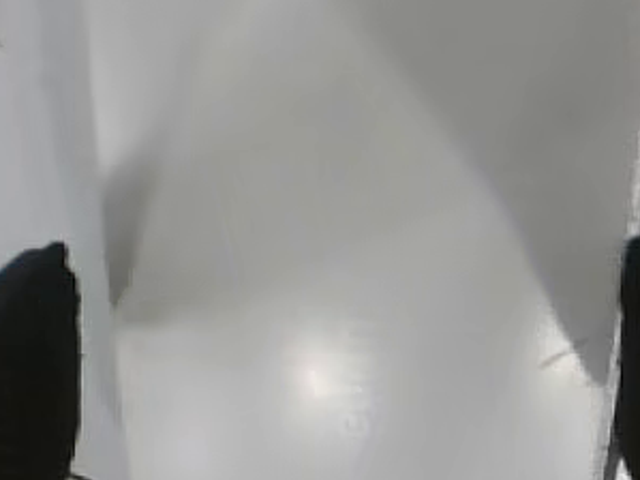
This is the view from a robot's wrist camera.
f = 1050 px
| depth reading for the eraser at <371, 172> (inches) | 4.9 |
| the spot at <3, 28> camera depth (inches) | 6.0 |
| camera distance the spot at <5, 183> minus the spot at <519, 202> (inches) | 1.7 |
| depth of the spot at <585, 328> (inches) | 5.2 |
